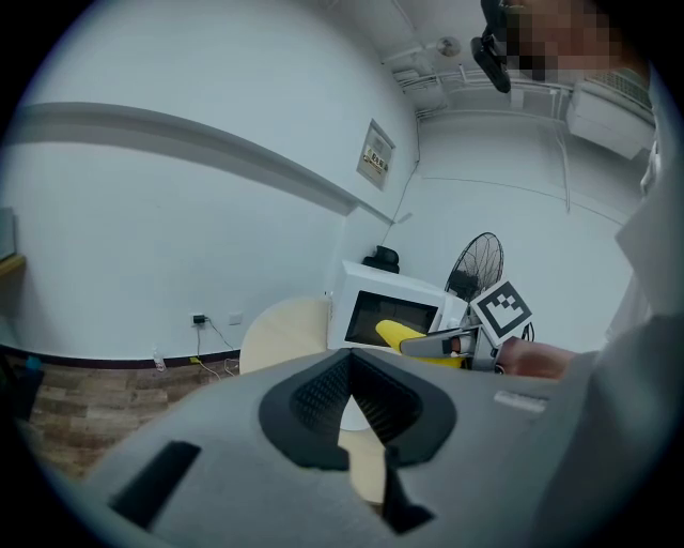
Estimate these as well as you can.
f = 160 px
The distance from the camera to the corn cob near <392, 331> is 27 centimetres.
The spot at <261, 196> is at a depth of 93 centimetres.
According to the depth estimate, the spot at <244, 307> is 104 centimetres from the camera.
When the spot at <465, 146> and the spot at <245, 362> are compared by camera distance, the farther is the spot at <465, 146>.
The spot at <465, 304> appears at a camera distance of 48 centimetres.
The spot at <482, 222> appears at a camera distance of 130 centimetres.
